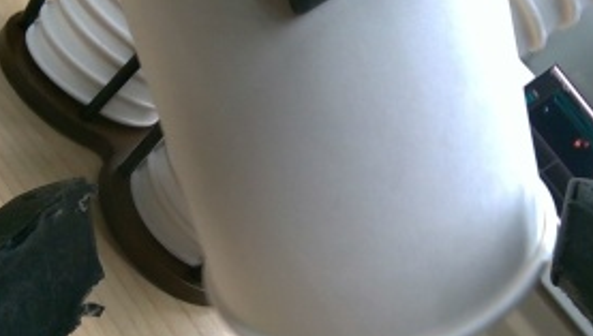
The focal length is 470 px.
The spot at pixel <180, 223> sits 0.22 metres from the camera.
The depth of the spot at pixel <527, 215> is 0.08 metres.
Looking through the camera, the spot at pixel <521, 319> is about 1.54 metres away.
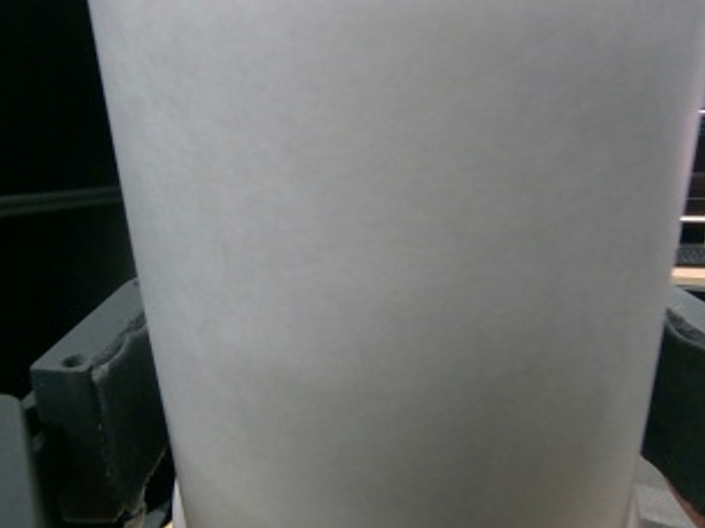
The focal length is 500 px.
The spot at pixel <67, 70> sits 1.08 metres from the camera.
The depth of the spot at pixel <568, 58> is 0.04 metres.
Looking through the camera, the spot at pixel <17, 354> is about 1.04 metres away.
